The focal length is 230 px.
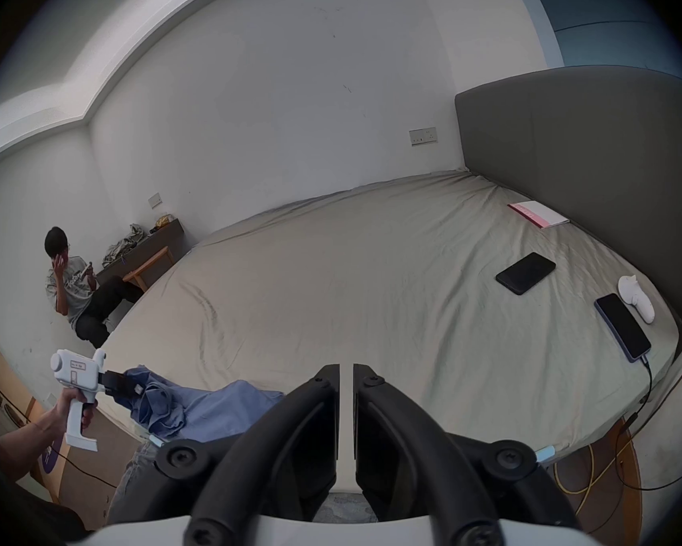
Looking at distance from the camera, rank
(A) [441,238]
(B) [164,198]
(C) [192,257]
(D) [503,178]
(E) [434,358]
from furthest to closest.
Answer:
(B) [164,198] → (C) [192,257] → (D) [503,178] → (A) [441,238] → (E) [434,358]

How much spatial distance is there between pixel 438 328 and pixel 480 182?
0.967 meters

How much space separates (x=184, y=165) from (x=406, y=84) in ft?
5.452

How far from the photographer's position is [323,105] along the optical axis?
3.718 ft

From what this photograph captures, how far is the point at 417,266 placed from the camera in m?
0.537

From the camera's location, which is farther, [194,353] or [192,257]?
[192,257]

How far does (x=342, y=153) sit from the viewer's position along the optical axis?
1296mm

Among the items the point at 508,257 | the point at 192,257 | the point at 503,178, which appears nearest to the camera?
the point at 508,257

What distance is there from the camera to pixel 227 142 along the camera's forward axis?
1.265 m

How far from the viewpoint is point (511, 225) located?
563 mm

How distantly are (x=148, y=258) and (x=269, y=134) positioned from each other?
1.234 m

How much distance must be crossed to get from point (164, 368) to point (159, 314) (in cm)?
38.6

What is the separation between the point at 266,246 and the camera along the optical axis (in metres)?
0.953

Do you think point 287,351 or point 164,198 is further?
point 164,198

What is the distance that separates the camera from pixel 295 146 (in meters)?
1.286

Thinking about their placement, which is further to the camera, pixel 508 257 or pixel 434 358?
pixel 508 257

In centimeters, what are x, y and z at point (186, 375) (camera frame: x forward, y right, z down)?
(41.7, -36.5, 23.9)

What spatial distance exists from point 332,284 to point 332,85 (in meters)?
1.253

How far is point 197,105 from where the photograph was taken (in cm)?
109.6

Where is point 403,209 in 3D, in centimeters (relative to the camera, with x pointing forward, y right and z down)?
(87.4, 25.5, -26.0)

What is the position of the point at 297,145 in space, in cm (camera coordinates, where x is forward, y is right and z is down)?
(128.0, -27.8, -80.8)

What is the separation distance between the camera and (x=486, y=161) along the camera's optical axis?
0.931m

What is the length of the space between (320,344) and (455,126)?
4.867 ft
